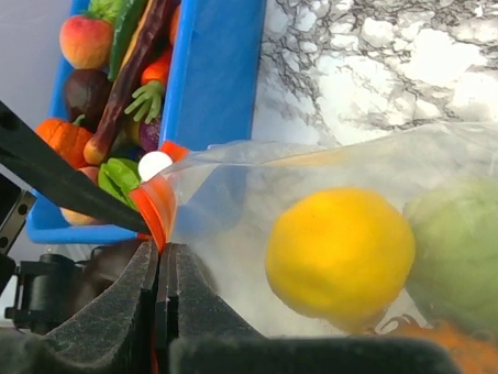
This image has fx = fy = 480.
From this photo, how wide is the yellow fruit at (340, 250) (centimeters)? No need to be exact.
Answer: Roughly 7 centimeters
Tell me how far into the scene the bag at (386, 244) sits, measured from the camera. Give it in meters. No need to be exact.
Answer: Roughly 0.23 meters
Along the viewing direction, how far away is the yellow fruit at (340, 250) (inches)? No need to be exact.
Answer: Roughly 9 inches
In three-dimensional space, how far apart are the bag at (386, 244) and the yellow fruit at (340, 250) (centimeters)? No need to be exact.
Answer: Roughly 2 centimeters
